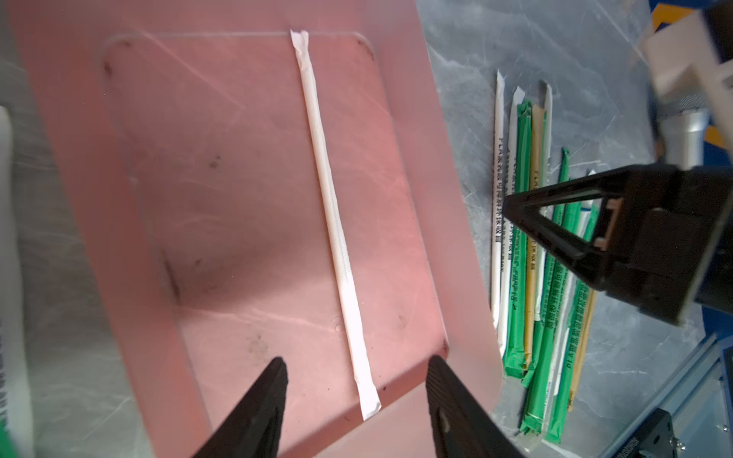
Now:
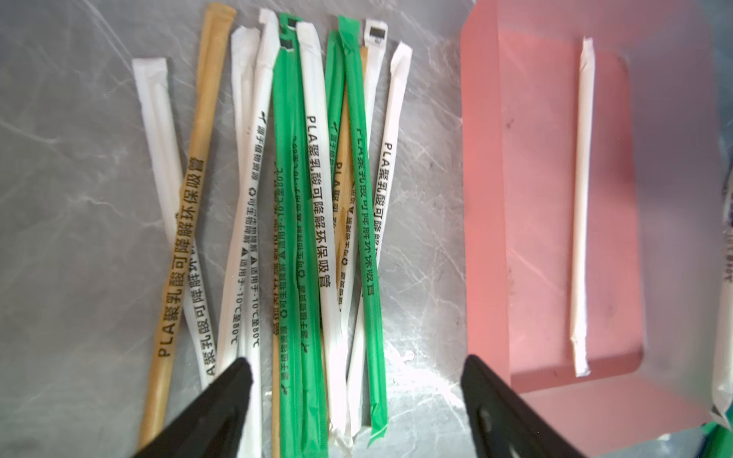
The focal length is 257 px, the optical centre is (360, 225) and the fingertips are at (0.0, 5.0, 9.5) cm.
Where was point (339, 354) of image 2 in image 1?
out of view
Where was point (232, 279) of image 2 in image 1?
out of view
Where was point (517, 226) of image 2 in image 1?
[257, 282]
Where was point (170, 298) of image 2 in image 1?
out of view
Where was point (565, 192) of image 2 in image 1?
[317, 219]
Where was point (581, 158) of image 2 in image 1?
[322, 176]
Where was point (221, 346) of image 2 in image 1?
out of view
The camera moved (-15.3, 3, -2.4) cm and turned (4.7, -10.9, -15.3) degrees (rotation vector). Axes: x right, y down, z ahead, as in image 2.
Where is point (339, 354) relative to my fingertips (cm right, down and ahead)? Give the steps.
In image 1: out of view, so can't triangulate
Depth by eye ≈ 14.3 cm
Right of the camera ≈ -1.2 cm
Down from the camera ≈ 6.7 cm
Offset = (right, down, depth) - fingertips = (-1.2, 6.7, 14.3) - (0.0, 5.0, 9.5) = (-1.2, 1.7, 4.8) cm
Would closing now pinch that exact spot? no
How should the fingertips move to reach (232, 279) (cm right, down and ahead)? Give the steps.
In image 1: out of view, so can't triangulate
Depth by eye ≈ 13.1 cm
Right of the camera ≈ -6.5 cm
Down from the camera ≈ 2.6 cm
Offset = (right, down, depth) - fingertips = (-6.5, 2.6, 13.1) - (0.0, 5.0, 9.5) = (-6.5, -2.4, 3.6) cm
Would closing now pinch that exact spot? no
